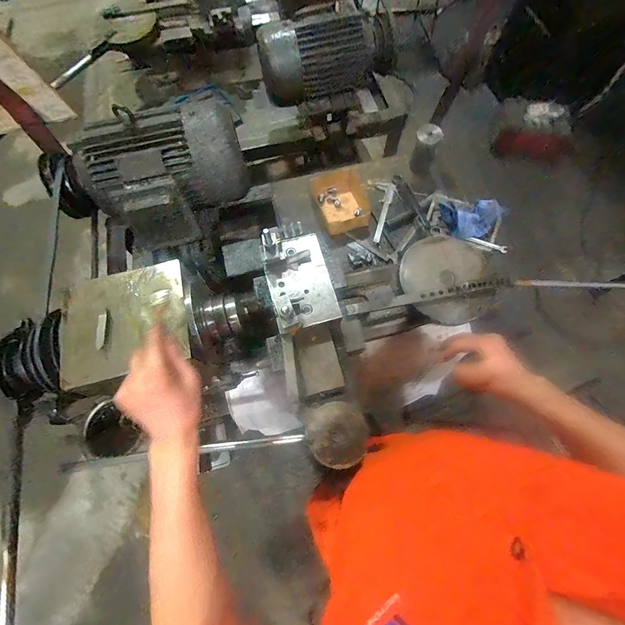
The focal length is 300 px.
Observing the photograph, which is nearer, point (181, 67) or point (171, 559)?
point (171, 559)

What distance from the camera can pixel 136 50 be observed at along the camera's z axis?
3.092 ft

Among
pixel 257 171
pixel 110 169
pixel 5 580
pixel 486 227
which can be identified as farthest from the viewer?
pixel 257 171

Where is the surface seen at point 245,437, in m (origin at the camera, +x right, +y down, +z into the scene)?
(-0.186, 0.349, 0.842)

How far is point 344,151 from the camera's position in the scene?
1410 millimetres

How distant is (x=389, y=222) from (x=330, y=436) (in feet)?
1.88

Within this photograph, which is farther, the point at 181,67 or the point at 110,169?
the point at 181,67

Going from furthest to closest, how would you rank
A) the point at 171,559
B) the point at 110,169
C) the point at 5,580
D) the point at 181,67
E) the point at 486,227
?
the point at 181,67, the point at 486,227, the point at 110,169, the point at 5,580, the point at 171,559

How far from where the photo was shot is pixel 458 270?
0.62 m

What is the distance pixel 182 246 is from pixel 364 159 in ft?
3.64

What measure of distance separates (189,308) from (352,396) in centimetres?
31.8

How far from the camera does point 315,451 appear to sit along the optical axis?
47.7cm

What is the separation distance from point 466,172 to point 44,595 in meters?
2.39

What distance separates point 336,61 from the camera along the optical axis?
0.78 m

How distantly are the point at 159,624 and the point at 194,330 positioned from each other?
29.8 cm

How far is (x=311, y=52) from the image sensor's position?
2.498ft

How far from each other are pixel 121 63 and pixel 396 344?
1.30 m

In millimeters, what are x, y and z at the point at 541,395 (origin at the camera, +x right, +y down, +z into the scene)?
(297, 108, 392)

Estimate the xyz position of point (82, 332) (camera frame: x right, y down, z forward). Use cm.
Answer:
(-32.1, 2.9, 42.1)

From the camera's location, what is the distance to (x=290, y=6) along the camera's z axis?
0.92 metres

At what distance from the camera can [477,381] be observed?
42.3cm

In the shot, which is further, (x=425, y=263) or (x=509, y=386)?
(x=425, y=263)

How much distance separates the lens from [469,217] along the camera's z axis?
2.412 ft
